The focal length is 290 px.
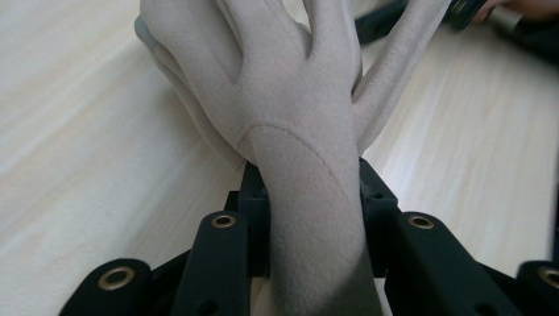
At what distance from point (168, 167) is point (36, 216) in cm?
6.2

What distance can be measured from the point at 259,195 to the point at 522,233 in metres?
0.209

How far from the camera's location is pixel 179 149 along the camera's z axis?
0.160 metres

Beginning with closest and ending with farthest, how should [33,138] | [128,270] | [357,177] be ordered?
[128,270] < [357,177] < [33,138]

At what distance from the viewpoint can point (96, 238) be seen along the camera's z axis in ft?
0.444

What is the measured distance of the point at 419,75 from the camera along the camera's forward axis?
0.223 metres

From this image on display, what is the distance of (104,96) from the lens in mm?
160

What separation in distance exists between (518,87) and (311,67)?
249mm

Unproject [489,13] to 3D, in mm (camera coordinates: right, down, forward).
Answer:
(180, -124, 243)

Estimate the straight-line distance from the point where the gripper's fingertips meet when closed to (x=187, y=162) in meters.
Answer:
0.075

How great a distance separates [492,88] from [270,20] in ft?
0.736

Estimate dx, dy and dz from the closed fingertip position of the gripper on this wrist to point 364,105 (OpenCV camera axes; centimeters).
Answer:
(2.6, -2.9, 0.7)

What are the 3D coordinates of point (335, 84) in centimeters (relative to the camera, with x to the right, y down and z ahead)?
(1.9, -2.5, 9.6)

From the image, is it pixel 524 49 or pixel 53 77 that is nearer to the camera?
pixel 53 77

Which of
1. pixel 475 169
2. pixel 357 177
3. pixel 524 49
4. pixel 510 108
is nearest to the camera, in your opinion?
pixel 357 177

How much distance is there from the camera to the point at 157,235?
0.142 meters

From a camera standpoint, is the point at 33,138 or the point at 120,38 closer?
the point at 33,138

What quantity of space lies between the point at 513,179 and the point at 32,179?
0.300 m

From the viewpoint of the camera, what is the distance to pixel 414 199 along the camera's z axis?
0.183 meters

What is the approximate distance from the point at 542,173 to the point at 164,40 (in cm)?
27.5

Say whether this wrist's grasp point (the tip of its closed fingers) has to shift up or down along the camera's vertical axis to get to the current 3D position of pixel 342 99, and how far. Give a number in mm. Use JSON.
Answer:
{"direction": "up", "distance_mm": 27}

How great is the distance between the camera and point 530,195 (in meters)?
0.207

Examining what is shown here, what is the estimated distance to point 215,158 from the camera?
0.163m

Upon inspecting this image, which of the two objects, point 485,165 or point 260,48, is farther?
point 485,165

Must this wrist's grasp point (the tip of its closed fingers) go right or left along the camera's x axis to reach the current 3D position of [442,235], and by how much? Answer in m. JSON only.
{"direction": "right", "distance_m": 0.029}

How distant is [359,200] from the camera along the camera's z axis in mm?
82

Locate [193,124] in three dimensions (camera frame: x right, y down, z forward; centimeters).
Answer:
(-5.0, -2.0, 16.7)
